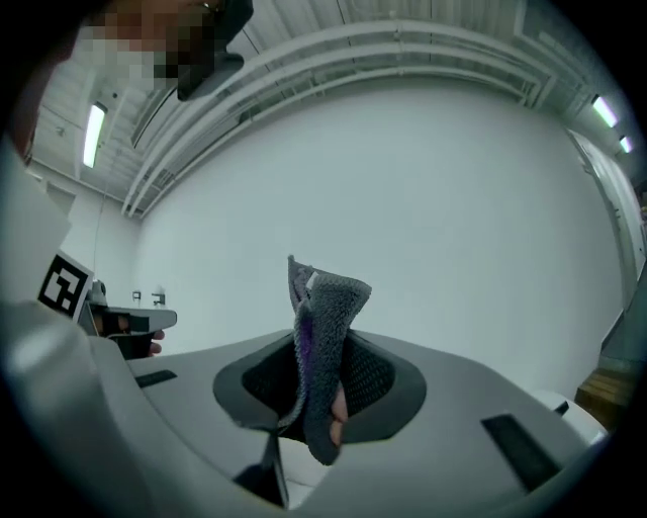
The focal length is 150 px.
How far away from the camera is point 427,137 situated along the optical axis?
1.749 feet

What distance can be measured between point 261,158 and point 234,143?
486 millimetres

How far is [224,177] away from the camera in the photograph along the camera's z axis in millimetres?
883

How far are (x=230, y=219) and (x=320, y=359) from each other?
36.28 inches

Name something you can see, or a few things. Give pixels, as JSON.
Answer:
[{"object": "folded tuft", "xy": [327, 314]}]

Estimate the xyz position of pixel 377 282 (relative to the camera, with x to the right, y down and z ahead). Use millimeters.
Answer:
(172, 92, 499)

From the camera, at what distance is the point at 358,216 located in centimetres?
56.6

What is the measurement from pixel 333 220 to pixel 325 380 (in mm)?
558

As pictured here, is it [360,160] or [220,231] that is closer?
[360,160]

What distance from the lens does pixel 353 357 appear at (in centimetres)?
8.2

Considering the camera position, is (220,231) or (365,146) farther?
(220,231)

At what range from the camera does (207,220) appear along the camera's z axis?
846 millimetres

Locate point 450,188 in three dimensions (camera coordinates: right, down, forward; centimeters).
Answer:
(48.6, -26.4, 47.4)

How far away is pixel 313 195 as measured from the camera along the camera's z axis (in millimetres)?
641

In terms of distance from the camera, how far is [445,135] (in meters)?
0.506

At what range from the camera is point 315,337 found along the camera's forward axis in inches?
3.26

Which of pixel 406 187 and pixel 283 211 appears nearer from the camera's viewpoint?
pixel 406 187

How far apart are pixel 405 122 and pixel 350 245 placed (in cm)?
71.2
